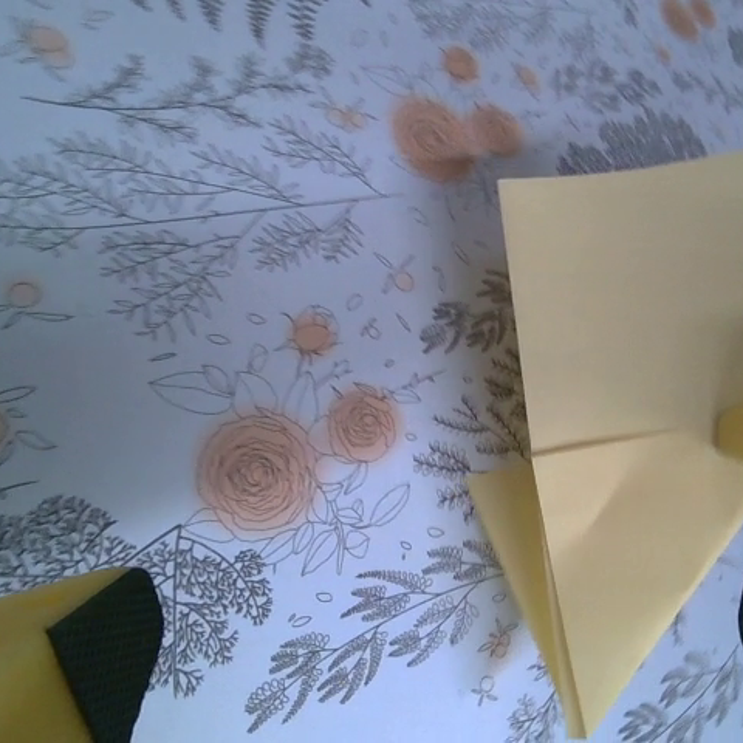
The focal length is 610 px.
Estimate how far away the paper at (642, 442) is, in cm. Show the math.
Actual size ≈ 18.5 cm
Opposite edges: (618, 692), (670, 167)
Size in the image = sqrt((670 - 618)^2 + (692 - 167)^2) = 528 px
Depth = focal length * actual size / size in the image = 610 * 18.5 / 528 = 21.4 cm
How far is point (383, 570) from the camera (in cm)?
21.2
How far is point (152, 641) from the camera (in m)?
0.093
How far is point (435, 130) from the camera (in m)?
0.285
